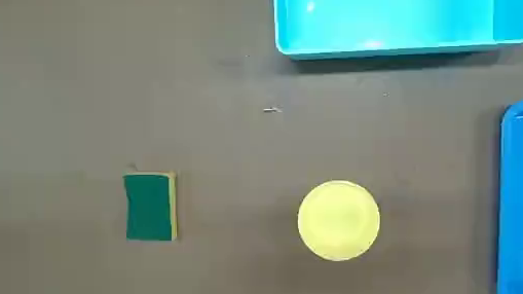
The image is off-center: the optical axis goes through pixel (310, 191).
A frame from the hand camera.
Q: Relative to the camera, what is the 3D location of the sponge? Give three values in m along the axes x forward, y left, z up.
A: (0.614, 0.249, -0.023)
